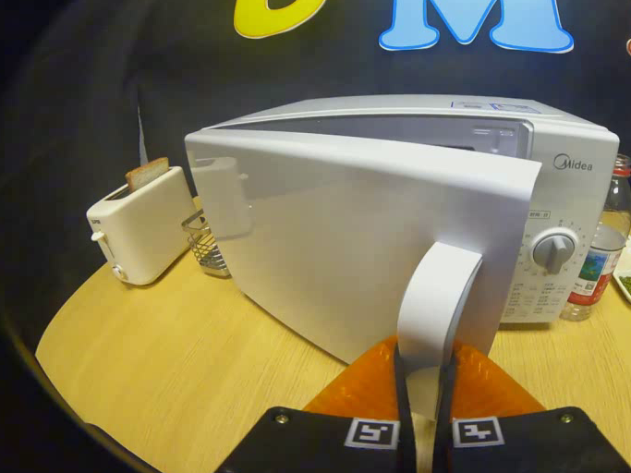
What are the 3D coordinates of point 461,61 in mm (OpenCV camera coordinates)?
(225, -357, 401)

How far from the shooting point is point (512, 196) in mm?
82

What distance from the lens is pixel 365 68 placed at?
1.618 ft

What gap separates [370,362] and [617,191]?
0.259 m

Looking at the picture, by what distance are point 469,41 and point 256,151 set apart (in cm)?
47.4

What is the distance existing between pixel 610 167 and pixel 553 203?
0.178 feet

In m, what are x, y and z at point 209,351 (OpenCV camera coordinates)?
(-0.144, 0.157, 0.336)

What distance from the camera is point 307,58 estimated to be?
530mm

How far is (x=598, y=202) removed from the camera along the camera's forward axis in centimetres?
14.5

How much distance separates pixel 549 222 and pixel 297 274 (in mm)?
193

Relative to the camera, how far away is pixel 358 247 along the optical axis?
14.6 cm

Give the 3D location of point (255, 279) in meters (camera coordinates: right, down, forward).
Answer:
(-0.064, 0.049, 0.307)

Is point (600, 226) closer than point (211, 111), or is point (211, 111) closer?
point (600, 226)

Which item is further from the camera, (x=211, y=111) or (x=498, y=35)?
(x=211, y=111)

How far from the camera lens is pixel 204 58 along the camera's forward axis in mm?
624

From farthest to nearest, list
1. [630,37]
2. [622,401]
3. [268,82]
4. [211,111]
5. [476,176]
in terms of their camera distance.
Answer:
1. [211,111]
2. [268,82]
3. [630,37]
4. [622,401]
5. [476,176]

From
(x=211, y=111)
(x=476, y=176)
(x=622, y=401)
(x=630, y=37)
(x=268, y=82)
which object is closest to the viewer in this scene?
(x=476, y=176)

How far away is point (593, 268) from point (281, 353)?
0.340 m

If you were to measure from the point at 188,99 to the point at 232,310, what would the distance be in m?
0.660

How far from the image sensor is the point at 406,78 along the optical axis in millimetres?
469

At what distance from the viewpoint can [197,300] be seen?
0.429 meters

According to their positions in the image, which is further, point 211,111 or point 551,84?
point 211,111

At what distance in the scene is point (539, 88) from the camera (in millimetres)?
354
